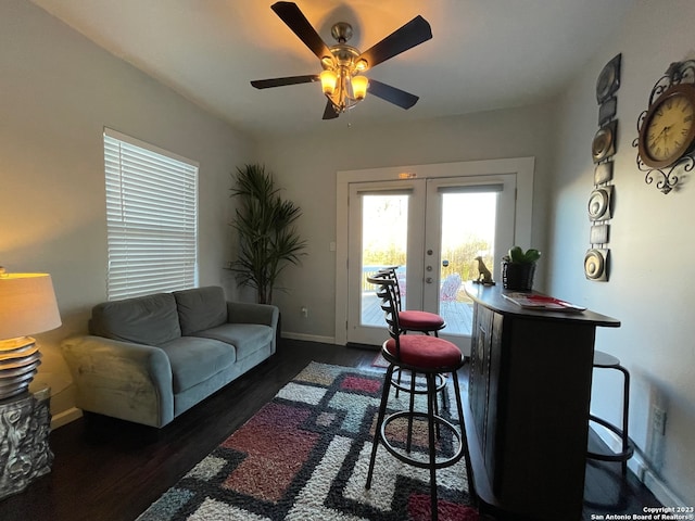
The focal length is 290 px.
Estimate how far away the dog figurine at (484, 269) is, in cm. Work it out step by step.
Opposite edges: (479, 255), (488, 285)
True span ≈ 23.1 cm
Apparent span = √((488 - 479)² + (285 - 255)²) = 31 px
Depth = focal length × true span / apparent span = 290 × 23.1 / 31 = 216.1 cm
